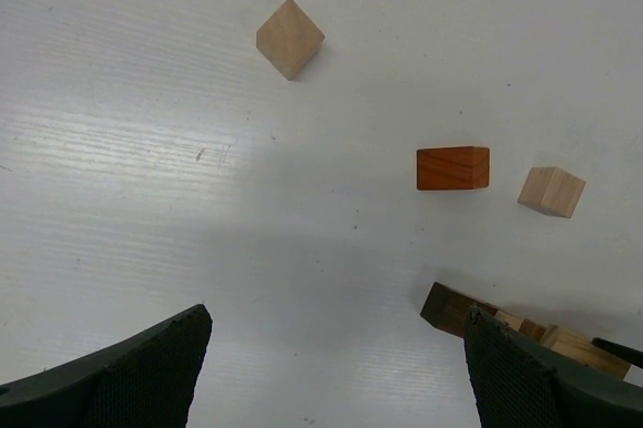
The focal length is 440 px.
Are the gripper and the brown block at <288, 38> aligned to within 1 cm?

no

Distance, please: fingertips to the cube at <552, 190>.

approx. 9.3 in

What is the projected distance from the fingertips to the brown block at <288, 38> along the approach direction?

approx. 7.3 in

